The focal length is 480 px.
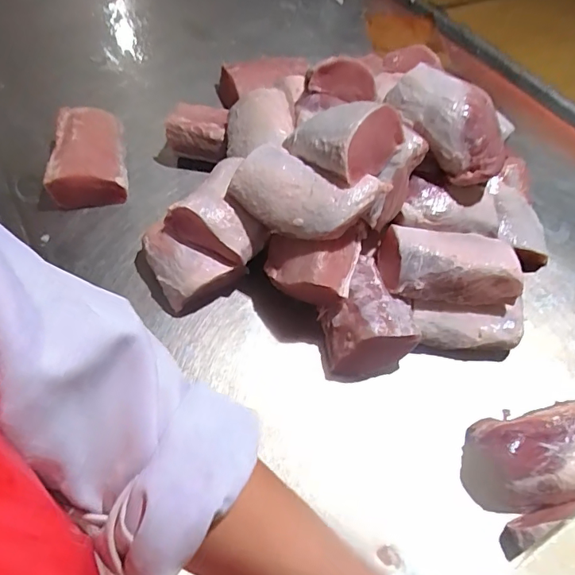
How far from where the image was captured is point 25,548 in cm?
21.0

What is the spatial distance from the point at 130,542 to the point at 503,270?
22.50 inches

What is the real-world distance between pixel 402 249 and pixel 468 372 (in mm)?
209

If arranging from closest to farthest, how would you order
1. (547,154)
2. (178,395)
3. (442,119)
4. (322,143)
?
(178,395) → (322,143) → (442,119) → (547,154)

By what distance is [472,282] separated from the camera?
656 mm

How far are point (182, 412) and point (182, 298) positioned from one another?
0.370 metres

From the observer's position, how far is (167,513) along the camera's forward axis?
0.879 feet

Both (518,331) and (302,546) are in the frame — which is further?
(518,331)

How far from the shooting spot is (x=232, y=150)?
0.759 meters

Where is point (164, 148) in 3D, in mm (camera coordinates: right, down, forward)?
(-215, -243, 847)

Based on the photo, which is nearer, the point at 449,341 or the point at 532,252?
the point at 449,341

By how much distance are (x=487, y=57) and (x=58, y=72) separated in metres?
1.282

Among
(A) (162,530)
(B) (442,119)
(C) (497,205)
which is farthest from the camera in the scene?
(C) (497,205)

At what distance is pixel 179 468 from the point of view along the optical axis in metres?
0.279

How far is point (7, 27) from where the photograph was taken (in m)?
1.156

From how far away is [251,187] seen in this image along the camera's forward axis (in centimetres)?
64.1

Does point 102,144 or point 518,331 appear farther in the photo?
point 102,144

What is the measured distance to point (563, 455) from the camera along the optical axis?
555mm

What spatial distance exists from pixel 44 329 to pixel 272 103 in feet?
2.046

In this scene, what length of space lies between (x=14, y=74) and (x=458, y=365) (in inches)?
45.80

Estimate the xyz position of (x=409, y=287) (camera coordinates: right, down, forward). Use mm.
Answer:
(161, 1, 637)

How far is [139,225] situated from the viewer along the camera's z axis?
0.792 m

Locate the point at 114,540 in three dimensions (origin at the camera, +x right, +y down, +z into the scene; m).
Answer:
(-0.097, 0.142, 0.272)
